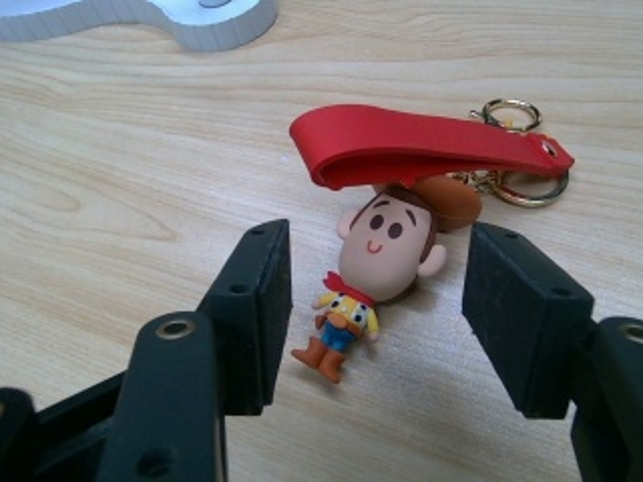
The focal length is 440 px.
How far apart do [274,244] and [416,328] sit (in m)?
0.063

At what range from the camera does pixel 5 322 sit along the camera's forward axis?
15.8 centimetres

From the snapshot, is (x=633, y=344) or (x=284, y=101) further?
(x=284, y=101)

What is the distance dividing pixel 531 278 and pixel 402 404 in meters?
0.065

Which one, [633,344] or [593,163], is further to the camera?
[593,163]

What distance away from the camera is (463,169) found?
0.124m

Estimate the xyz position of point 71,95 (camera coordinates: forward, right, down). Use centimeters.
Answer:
(22.7, -12.7, -7.4)

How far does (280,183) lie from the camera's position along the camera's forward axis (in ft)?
0.573

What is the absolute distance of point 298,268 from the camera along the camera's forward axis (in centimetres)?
15.3

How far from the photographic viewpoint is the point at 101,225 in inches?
6.94

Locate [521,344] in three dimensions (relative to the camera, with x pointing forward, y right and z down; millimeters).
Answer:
(75, 35, 18)

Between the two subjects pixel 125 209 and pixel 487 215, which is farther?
pixel 125 209

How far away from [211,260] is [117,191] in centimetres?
5.9

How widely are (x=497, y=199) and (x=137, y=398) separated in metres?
0.137

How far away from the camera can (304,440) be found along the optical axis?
0.400 feet

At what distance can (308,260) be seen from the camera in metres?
0.154

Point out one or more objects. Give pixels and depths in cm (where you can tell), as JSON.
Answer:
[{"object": "small cowboy-figure keychain", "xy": [384, 246], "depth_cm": 12.7}, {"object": "gold ring", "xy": [509, 115]}, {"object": "red strap", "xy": [410, 145], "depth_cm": 10.9}]

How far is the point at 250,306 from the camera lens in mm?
73
